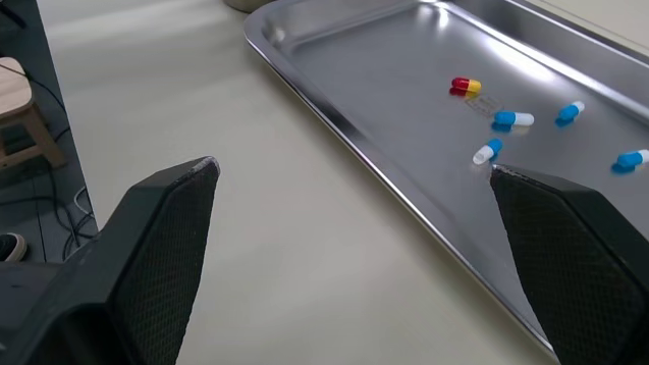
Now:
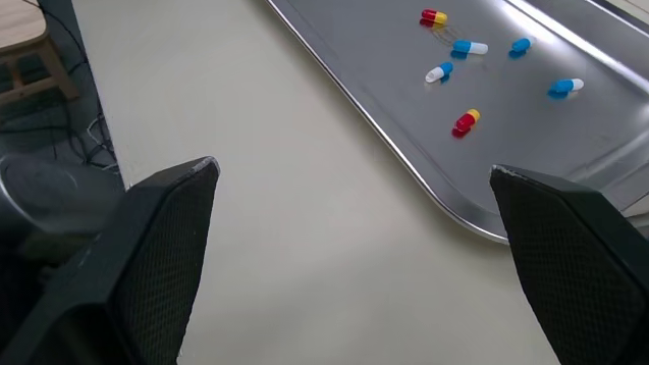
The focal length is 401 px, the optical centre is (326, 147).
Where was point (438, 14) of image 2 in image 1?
[471, 82]
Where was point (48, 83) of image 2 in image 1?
[32, 151]
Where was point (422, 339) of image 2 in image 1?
out of view
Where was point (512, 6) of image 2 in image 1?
[545, 67]
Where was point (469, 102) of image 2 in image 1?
hidden
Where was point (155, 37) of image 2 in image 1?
[156, 124]
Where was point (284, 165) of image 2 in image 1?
[326, 285]
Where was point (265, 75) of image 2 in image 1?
[288, 166]
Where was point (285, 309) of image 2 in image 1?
out of view
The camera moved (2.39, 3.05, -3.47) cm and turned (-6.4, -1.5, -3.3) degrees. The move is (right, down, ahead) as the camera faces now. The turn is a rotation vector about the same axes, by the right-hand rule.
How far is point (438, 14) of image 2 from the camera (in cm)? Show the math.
In image 1: (471, 82)
Lens distortion: small
Without the rotation = (471, 82) rotated by (6.4, 1.5, 3.3) degrees = (492, 43)
Disparity in x = 492 − 438 = 54 px
Pixels from centre = 492 − 326 = 166 px
Depth = (focal length × move right − pixels from centre × move ahead) ÷ disparity = (401 × 2.39 − 166 × (-3.47)) ÷ 54 = (958.39 − (-576.02)) ÷ 54 = 1534.41 ÷ 54 = 28.4 cm
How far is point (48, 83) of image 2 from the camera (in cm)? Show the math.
In image 1: (32, 151)
Lens distortion: small
Without the rotation = (32, 151) rotated by (6.4, 1.5, 3.3) degrees = (47, 90)
Disparity in y = 90 − 83 = 7 px, too small to triangulate
Depth ≈ 118.8 cm
